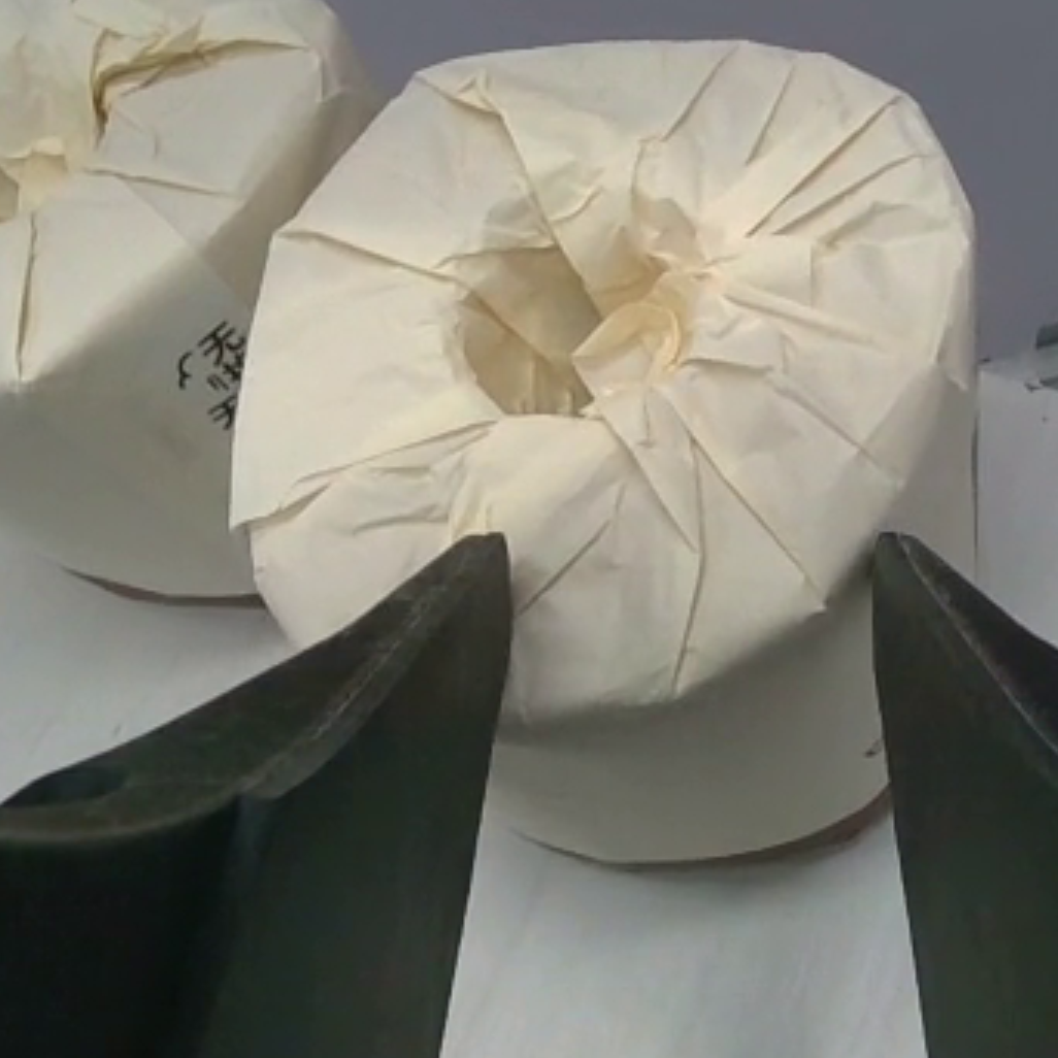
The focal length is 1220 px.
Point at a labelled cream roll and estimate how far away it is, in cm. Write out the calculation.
Position in the image: (620, 307)
Endpoints: (236, 453), (969, 453)
Span in the image = 969 - 236 = 733 px
Real span ≈ 9.7 cm
Depth = focal length × real span / span in the image = 1220 × 9.7 / 733 = 16.1 cm
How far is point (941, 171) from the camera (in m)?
0.167
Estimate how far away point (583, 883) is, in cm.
23.6
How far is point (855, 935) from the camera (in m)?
0.223
